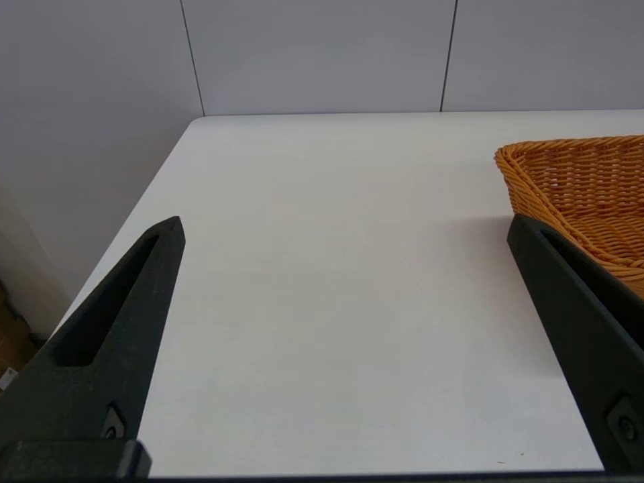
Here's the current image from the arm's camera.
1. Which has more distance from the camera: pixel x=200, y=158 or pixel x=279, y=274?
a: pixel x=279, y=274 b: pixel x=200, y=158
b: pixel x=200, y=158
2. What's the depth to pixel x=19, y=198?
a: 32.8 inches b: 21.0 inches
a: 32.8 inches
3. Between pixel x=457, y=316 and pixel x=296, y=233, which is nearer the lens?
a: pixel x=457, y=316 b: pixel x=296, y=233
a: pixel x=457, y=316
